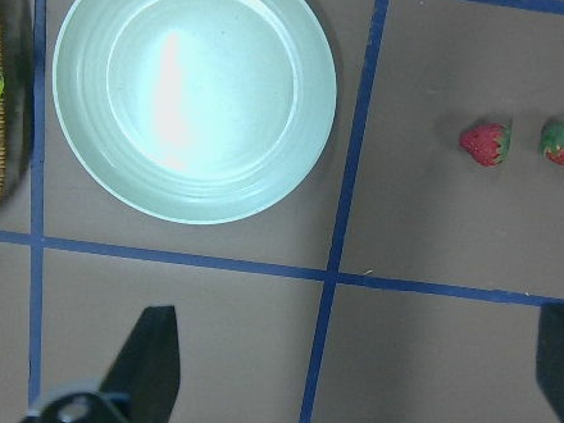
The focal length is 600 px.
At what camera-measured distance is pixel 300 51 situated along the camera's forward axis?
0.416 meters

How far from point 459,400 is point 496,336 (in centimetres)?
7.1

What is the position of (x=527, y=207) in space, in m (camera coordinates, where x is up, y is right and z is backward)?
(0.003, 0.195, -0.469)

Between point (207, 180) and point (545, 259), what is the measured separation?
282mm

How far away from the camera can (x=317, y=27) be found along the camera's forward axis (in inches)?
15.66

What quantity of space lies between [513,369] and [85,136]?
1.326 ft

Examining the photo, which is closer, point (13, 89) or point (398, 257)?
point (13, 89)

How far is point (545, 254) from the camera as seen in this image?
1.589 feet

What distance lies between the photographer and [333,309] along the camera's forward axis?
1.662 feet

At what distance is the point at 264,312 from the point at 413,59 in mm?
238

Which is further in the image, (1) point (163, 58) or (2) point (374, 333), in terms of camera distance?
(2) point (374, 333)

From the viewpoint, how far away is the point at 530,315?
1.659 feet

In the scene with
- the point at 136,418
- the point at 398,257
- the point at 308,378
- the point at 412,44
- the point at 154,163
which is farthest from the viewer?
the point at 308,378

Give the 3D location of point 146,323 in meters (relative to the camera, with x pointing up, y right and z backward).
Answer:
(-0.024, -0.030, -0.135)

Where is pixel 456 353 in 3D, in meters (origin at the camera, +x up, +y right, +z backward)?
(-0.122, 0.151, -0.520)

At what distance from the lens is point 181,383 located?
0.537 meters

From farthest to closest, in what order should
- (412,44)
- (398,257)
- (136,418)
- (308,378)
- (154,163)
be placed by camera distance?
(308,378) > (398,257) > (154,163) > (412,44) > (136,418)

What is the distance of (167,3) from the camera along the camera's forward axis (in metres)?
0.410

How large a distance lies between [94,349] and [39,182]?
15.2 cm

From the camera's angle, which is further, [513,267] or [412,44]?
[513,267]

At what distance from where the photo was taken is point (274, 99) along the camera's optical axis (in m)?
0.434

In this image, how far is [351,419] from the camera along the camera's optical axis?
0.549 meters

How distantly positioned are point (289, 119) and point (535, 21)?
19.2 centimetres
